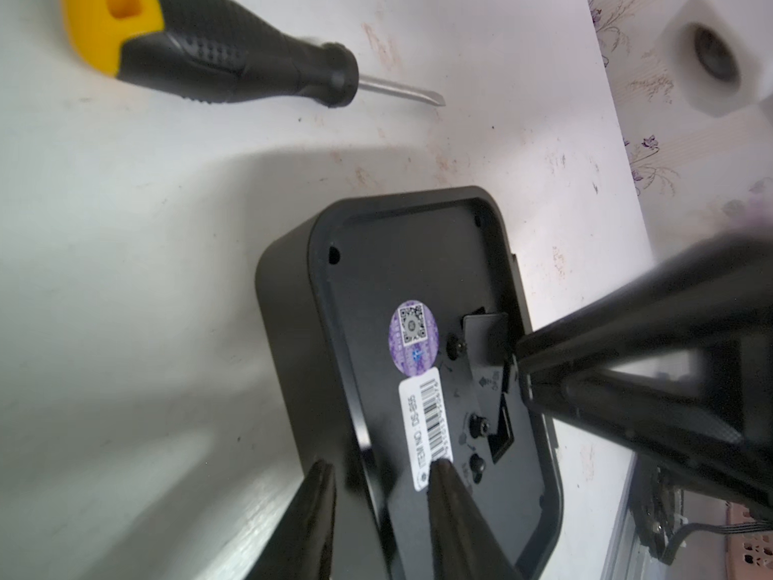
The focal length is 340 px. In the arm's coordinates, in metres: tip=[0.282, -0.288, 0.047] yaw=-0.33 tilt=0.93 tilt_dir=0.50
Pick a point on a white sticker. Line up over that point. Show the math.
White sticker: pixel (419, 390)
Where the gripper would land: (385, 474)
Error right in the image ≈ 0.013 m
Error up in the image ≈ 0.020 m
Image right, in the arm's axes = (cos(yaw), sin(yaw)) = (cos(-0.33), sin(-0.33)) = (0.946, -0.324)
Image up, in the arm's axes = (-sin(yaw), cos(yaw)) = (0.324, 0.946)
Move = error right × image right + error up × image up = 0.013 × (0.946, -0.324) + 0.020 × (0.324, 0.946) = (0.019, 0.015) m
New position = tip + move = (0.282, -0.288) + (0.019, 0.015) = (0.301, -0.273) m
Distance to move = √(0.019² + 0.015²) = 0.024 m
Lined up before moving (within 0.02 m)? 0.024 ≥ 0.02, so no
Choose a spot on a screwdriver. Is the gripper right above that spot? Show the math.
Screwdriver: pixel (166, 37)
Where the gripper would land: (385, 474)
Error right in the image ≈ -0.059 m
Error up in the image ≈ 0.102 m
Image right, in the arm's axes = (cos(yaw), sin(yaw)) = (cos(-0.33), sin(-0.33)) = (0.946, -0.324)
Image up, in the arm's axes = (-sin(yaw), cos(yaw)) = (0.324, 0.946)
Move = error right × image right + error up × image up = -0.059 × (0.946, -0.324) + 0.102 × (0.324, 0.946) = (-0.023, 0.116) m
New position = tip + move = (0.282, -0.288) + (-0.023, 0.116) = (0.259, -0.172) m
Distance to move = √((-0.023)² + 0.116²) = 0.118 m
Lined up (within 0.02 m)? 0.118 ≥ 0.02, so no
